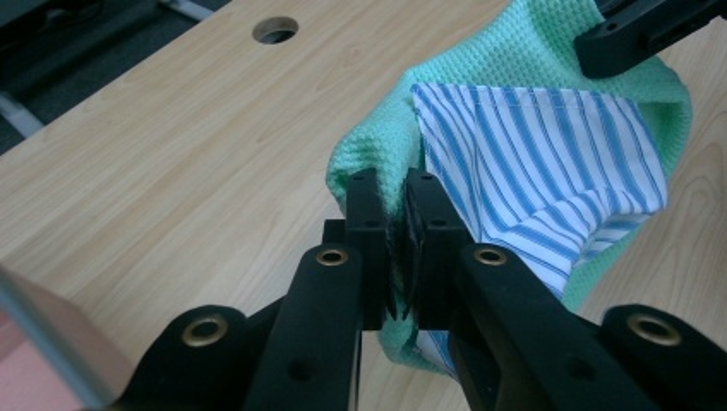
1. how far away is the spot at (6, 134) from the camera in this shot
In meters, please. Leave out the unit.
1.307
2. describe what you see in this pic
A black gripper pinches a mint green textured fabric with a blue and white striped section above a light wood-grain table, with a second black gripper part at the top right and a pinkish open container at the lower left.
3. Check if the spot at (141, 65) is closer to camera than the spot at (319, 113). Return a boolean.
False
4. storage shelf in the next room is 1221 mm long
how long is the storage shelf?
1221 mm
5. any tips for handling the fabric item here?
Pinch a fold of it firmly and lift slowly, since it's soft and will sag or shift in the grip.
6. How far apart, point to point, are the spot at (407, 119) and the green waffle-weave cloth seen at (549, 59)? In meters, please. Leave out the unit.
0.068
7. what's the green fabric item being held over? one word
Table
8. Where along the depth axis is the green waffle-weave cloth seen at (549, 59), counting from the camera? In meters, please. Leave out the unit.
0.145
